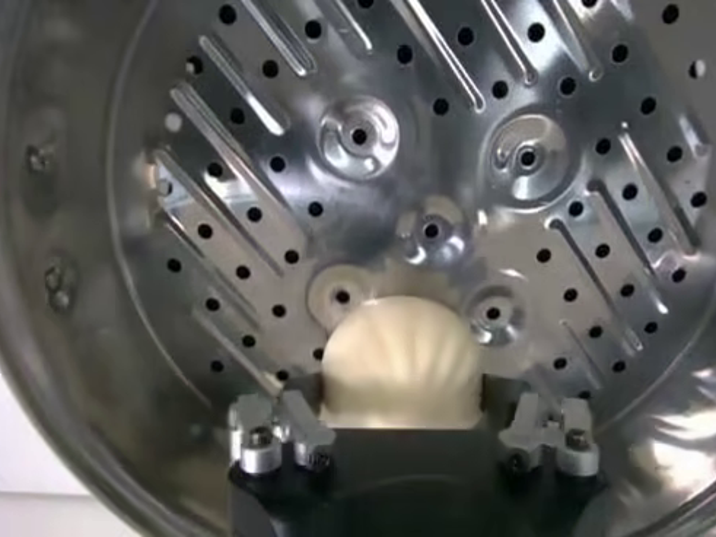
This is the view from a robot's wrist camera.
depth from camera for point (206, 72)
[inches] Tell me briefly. Point (206, 72) is at a depth of 7.7 in.
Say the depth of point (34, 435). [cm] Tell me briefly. Looking through the camera, point (34, 435) is about 43.7 cm away.
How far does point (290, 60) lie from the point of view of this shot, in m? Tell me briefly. In this image, the depth of point (290, 60) is roughly 0.192 m.
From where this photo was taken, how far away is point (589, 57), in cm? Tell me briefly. From the lens, point (589, 57) is about 18.7 cm away.
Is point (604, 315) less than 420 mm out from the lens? yes
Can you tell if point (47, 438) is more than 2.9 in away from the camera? yes
